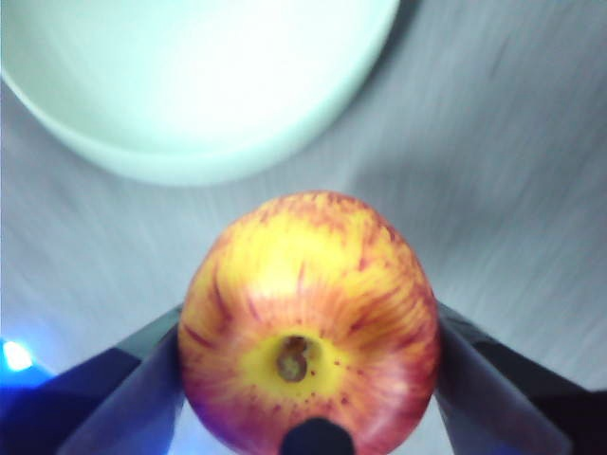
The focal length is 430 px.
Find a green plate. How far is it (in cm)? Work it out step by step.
Pixel: (191, 77)
Opposite edges: (14, 92), (353, 92)
Span in the image = 353 - 14 = 339 px
Real span ≈ 15.1 cm
Distance = focal length * real span / span in the image = 430 * 15.1 / 339 = 19.2 cm
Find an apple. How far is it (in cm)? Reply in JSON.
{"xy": [308, 318], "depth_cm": 8.7}
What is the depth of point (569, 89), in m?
0.192
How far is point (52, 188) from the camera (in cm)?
22.3
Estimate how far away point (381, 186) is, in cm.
20.6
